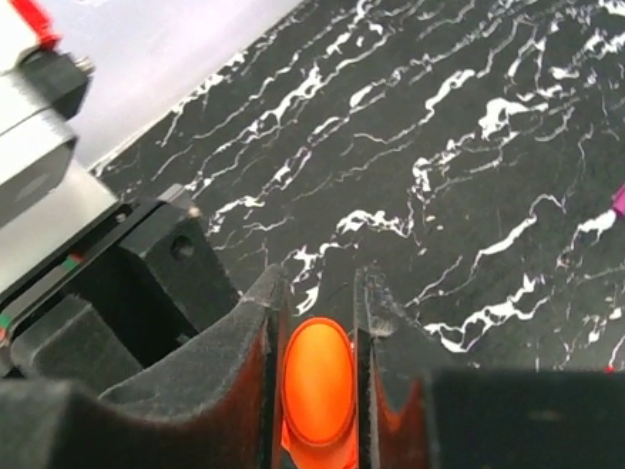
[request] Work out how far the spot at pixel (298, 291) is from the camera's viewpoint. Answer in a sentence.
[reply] Measured from the camera, the spot at pixel (298, 291) is 517 millimetres away.
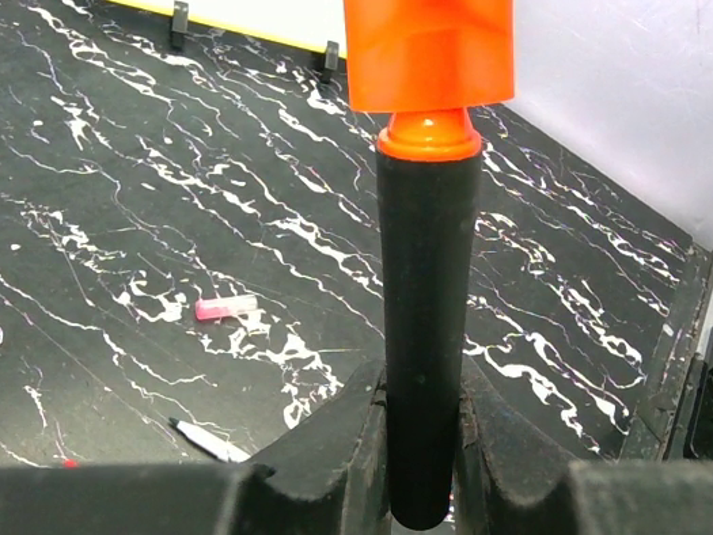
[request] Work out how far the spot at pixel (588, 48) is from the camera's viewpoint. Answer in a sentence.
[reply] Measured from the camera, the spot at pixel (588, 48) is 694 millimetres away.
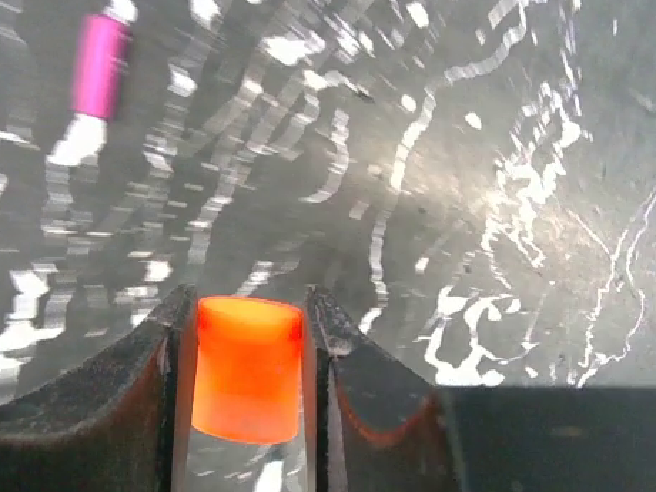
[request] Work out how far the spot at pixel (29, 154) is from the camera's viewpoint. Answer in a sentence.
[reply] Measured from the camera, the spot at pixel (29, 154) is 274 millimetres away.
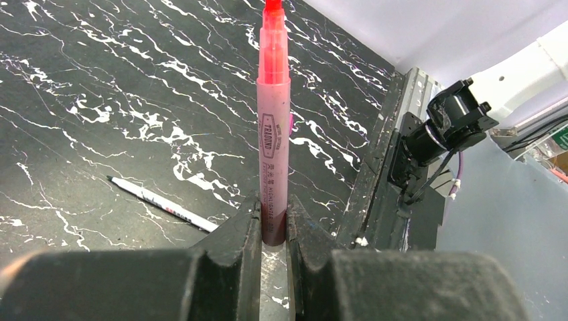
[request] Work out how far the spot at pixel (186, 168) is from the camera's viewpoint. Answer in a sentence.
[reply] Measured from the camera, the spot at pixel (186, 168) is 340 millimetres away.
